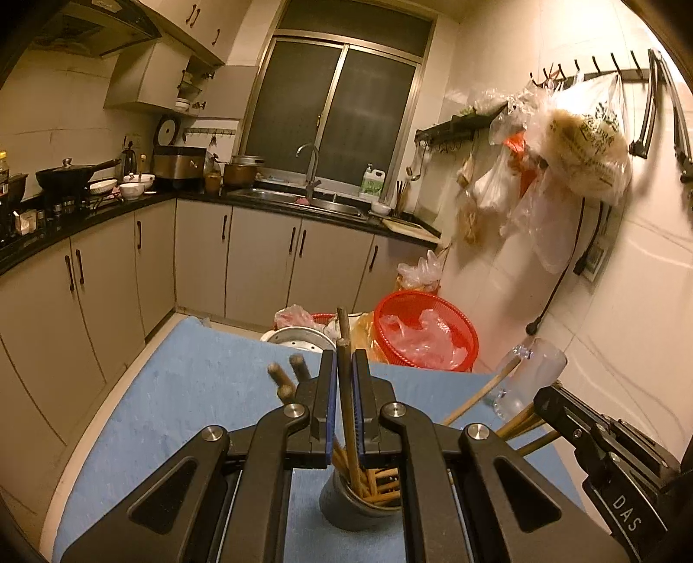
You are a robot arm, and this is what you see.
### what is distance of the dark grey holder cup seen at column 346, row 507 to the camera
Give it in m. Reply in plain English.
Measured from the camera, the dark grey holder cup seen at column 346, row 507 is 0.170 m away.

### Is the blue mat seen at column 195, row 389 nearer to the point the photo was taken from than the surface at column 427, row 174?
Yes

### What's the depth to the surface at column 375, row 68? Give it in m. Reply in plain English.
The surface at column 375, row 68 has a depth from the camera of 1.413 m.

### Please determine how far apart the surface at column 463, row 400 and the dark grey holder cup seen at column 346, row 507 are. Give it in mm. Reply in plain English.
The distance of the surface at column 463, row 400 from the dark grey holder cup seen at column 346, row 507 is about 323 mm.

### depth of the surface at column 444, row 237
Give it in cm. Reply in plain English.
Looking through the camera, the surface at column 444, row 237 is about 126.2 cm away.

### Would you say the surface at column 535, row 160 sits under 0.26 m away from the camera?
No

